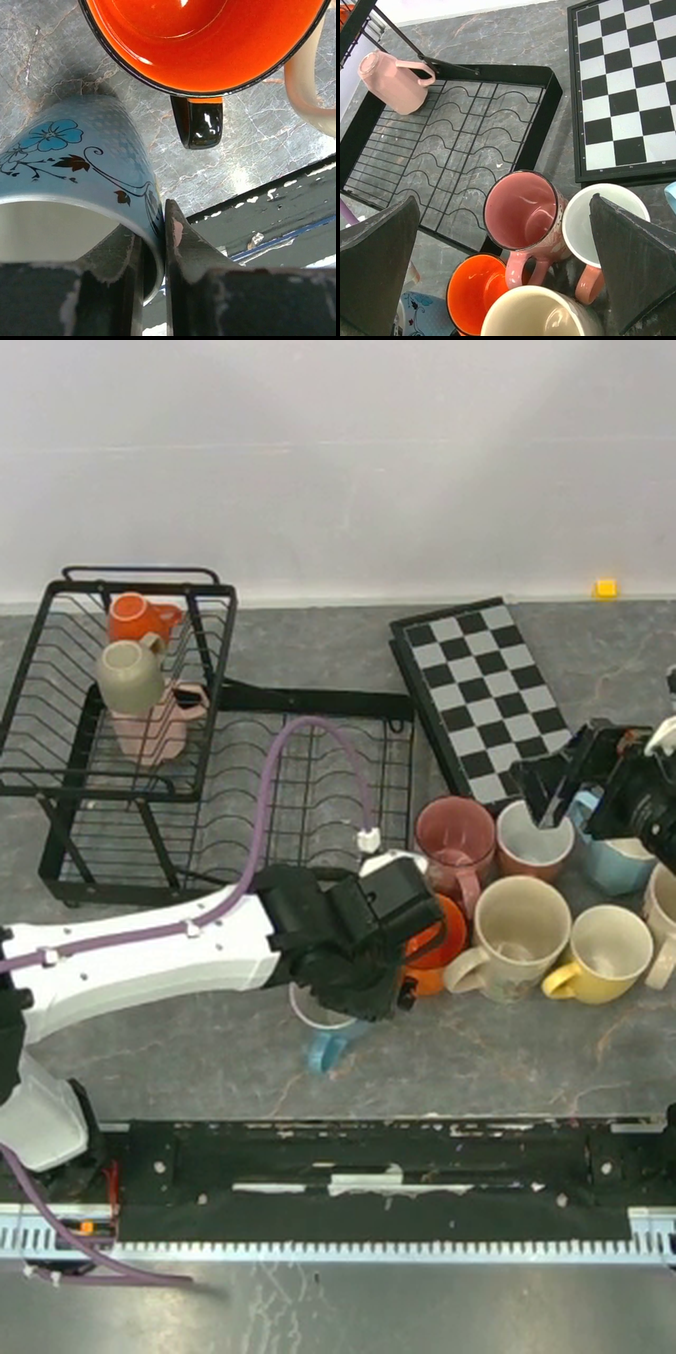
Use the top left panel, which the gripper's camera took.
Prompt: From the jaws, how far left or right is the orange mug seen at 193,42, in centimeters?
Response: Roughly 2.1 centimeters to the right for the orange mug seen at 193,42.

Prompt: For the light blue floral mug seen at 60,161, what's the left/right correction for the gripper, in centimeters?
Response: Close to 3.2 centimeters to the left.

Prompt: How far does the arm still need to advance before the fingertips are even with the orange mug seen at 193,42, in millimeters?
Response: 76 millimeters.

